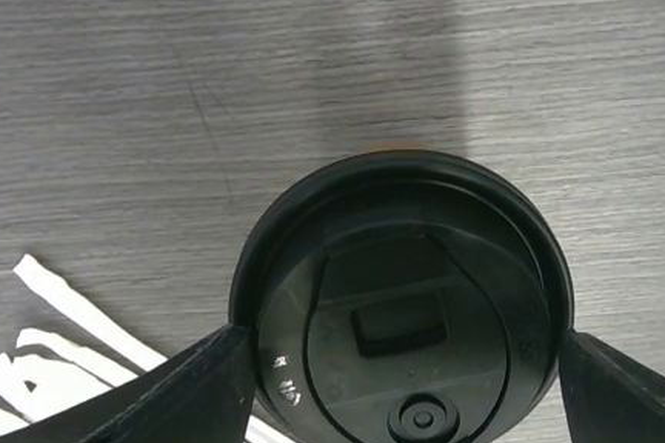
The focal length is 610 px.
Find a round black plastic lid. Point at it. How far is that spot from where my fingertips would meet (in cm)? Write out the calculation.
Where the fingertips would meet: pixel (406, 342), depth: about 14.9 cm
Round black plastic lid: pixel (404, 288), depth: about 13.6 cm
Forward = object depth - fingertip depth = 13.6 - 14.9 = -1.3 cm
Right of the fingertips: about 0.0 cm
Down from the fingertips: about -1.4 cm
Straight-line distance = sqrt(forward^2 + right^2 + down^2) = sqrt((-1.3)^2 + 0.0^2 + (-1.4)^2) = 1.9 cm
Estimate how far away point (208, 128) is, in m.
0.222
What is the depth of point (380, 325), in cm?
14.0
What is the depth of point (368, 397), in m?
0.148
